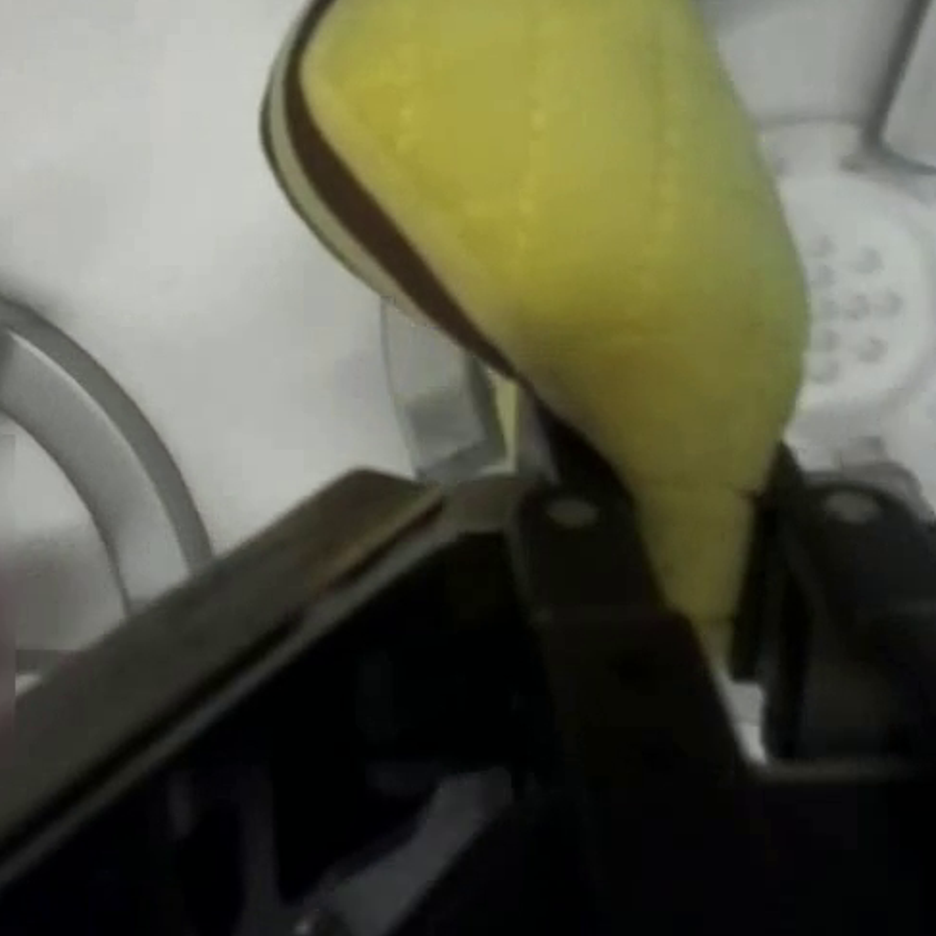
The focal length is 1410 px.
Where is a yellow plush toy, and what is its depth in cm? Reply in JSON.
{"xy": [512, 135], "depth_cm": 13.9}
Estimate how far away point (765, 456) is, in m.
0.14
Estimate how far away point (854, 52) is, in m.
0.21
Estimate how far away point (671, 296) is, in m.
0.14
